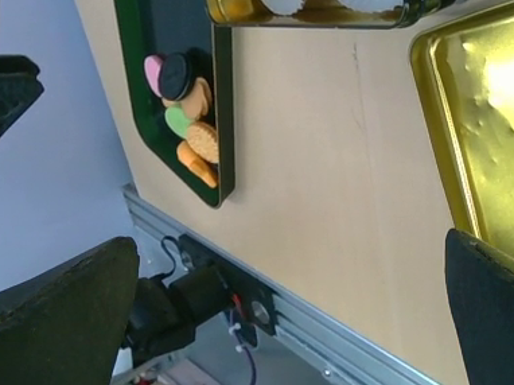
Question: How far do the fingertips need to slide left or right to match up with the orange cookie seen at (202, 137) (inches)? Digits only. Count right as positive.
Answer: -3.7

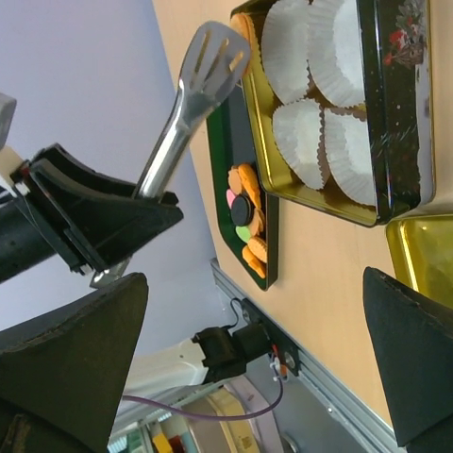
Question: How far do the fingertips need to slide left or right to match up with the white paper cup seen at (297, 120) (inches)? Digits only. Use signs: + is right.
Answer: 1.4

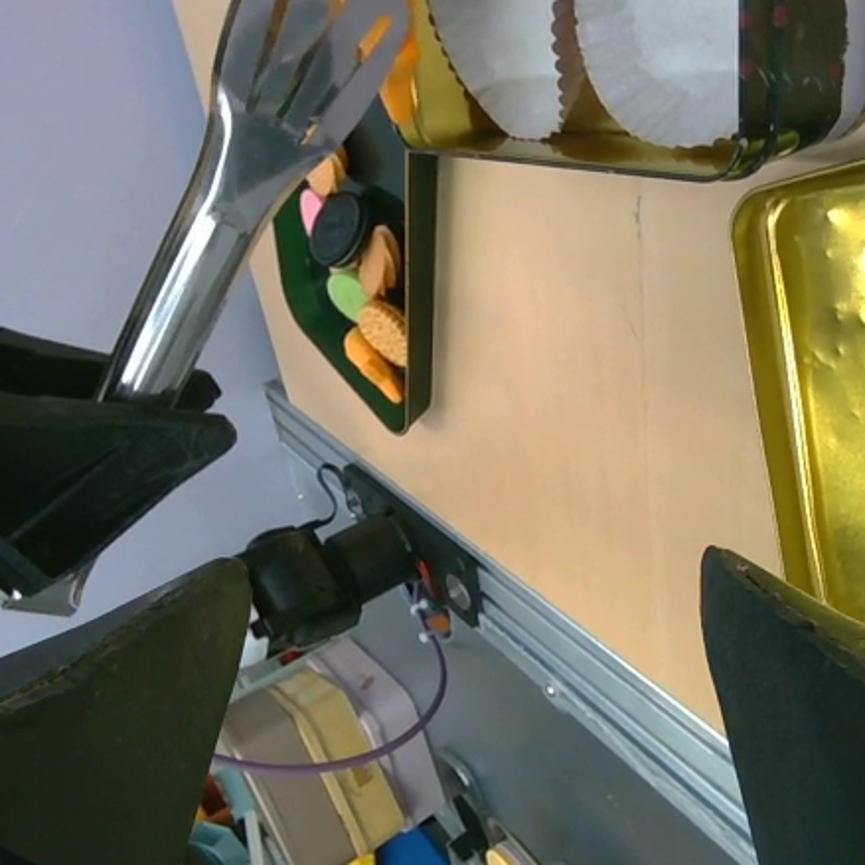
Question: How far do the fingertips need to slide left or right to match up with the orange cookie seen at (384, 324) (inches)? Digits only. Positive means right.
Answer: -2.5

